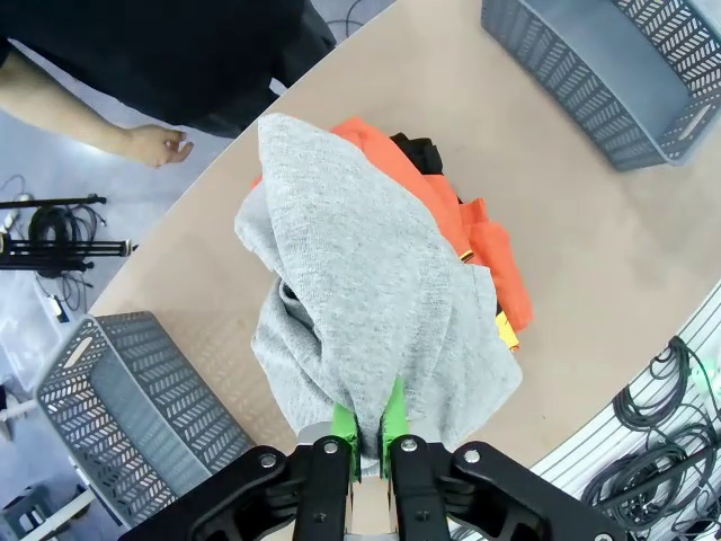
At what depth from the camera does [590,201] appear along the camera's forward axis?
1.473 feet

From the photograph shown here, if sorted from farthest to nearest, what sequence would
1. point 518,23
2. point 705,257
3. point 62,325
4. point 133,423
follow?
point 62,325 > point 133,423 > point 705,257 > point 518,23

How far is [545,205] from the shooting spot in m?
0.458

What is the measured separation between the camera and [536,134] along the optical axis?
45.3cm

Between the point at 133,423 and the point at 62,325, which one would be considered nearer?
the point at 133,423

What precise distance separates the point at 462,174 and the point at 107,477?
662mm

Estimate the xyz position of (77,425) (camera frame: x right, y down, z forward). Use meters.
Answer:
(-0.438, 0.238, 0.490)

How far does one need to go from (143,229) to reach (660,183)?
1.681m

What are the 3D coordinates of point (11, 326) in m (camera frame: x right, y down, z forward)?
(-1.914, 0.300, 1.630)

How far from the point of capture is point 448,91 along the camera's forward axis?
1.524 ft

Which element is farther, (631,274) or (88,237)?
(88,237)

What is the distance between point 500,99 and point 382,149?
0.594 feet

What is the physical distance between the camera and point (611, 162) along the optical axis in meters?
0.440

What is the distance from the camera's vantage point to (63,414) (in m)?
0.480

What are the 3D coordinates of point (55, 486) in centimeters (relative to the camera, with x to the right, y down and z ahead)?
(-187.8, 132.5, 174.2)

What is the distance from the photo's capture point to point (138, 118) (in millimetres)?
1484

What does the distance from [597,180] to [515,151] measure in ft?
0.380

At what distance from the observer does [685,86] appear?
407mm

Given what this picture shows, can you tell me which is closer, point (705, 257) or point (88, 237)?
point (705, 257)

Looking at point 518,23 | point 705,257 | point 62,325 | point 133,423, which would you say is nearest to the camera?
point 518,23

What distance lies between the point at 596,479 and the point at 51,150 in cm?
244.6

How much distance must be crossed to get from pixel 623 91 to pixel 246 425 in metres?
0.697

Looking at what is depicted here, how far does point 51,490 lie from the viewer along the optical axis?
5.761 ft
